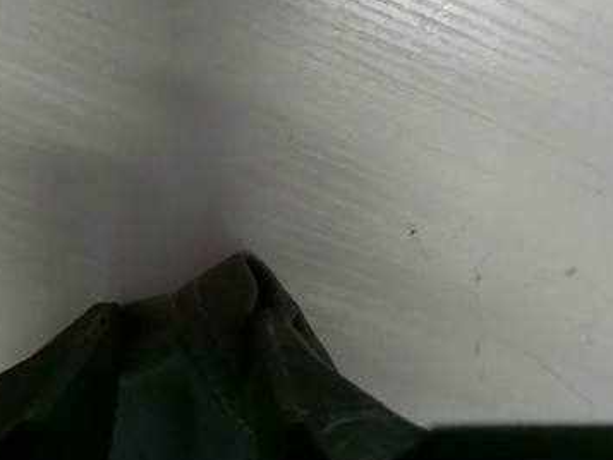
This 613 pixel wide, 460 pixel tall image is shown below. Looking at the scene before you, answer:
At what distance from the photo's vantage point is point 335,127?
139mm

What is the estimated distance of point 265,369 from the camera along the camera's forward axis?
118mm

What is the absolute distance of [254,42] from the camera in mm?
131

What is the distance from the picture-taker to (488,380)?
16.6 cm

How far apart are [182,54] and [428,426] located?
106 millimetres

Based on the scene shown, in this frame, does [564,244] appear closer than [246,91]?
No

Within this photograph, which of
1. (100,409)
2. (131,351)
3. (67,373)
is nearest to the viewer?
(67,373)

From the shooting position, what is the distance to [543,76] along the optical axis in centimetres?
14.0

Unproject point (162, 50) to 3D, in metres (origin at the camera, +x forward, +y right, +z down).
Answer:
(0.129, -0.028, -0.035)

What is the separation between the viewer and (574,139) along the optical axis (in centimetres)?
14.6

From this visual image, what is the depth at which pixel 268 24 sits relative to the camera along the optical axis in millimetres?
130

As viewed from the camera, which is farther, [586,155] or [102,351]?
[586,155]

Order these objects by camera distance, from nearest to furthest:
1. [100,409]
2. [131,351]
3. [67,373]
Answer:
1. [67,373]
2. [100,409]
3. [131,351]

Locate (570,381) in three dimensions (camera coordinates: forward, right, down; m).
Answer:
(0.169, 0.062, 0.036)

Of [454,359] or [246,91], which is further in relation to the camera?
[454,359]

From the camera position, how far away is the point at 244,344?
14.2 cm

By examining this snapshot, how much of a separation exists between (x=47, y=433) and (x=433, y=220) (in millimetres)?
94

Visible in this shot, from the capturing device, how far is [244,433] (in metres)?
0.149

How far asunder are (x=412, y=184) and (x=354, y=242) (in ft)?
0.057

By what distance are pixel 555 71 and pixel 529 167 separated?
2.0 centimetres

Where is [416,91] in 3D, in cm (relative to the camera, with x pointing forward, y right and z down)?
(13.8, 2.1, -2.7)

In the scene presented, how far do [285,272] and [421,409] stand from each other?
0.165 ft

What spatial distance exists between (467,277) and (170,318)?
0.066 metres
